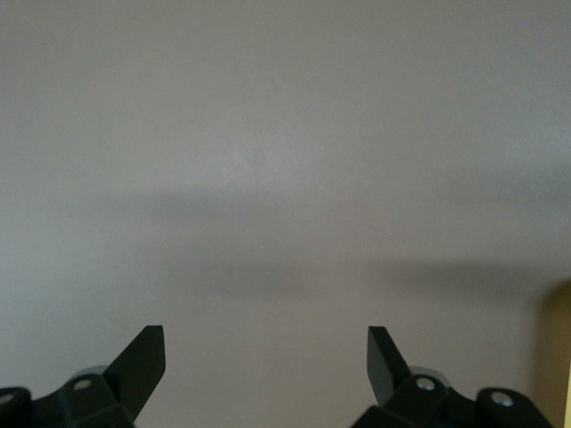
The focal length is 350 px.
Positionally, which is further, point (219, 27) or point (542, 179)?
point (219, 27)

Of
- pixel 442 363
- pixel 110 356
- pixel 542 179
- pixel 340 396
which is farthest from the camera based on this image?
pixel 110 356

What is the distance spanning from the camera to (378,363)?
13.0cm

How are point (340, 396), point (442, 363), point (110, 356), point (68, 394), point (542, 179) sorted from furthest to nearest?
point (110, 356) → point (340, 396) → point (442, 363) → point (542, 179) → point (68, 394)

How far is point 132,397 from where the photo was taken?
0.399ft

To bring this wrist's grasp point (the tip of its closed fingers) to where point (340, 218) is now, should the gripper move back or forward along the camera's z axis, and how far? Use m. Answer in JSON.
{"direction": "forward", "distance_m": 0.151}

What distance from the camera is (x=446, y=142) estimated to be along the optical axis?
277 millimetres

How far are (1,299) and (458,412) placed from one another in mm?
587

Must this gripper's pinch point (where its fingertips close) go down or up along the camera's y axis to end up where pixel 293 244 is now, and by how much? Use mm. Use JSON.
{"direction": "up", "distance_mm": 36}

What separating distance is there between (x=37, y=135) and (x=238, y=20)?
0.969ft

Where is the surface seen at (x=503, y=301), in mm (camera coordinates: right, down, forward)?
(173, 68, 276)

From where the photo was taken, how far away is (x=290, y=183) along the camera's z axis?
1.075 feet

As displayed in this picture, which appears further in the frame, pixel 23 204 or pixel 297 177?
pixel 23 204

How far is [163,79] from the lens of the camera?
0.363 meters

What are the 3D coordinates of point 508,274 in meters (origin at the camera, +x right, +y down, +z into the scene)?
(0.176, 0.045, 0.273)

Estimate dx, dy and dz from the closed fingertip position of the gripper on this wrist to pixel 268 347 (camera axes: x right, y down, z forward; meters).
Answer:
(-0.009, 0.069, 0.184)

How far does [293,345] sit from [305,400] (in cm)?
5.6

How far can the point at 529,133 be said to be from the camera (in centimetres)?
25.7

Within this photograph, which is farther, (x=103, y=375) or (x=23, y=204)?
(x=23, y=204)

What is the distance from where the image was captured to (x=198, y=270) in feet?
1.206

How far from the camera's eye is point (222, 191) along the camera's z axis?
0.353 metres

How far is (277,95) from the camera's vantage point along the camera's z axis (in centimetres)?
32.4

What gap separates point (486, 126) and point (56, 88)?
464 millimetres

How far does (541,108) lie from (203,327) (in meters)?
0.362

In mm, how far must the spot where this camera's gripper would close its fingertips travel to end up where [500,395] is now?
98

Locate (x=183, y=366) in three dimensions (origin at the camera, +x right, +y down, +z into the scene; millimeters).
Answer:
(-117, 166, 384)

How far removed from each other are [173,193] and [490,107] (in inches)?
12.03
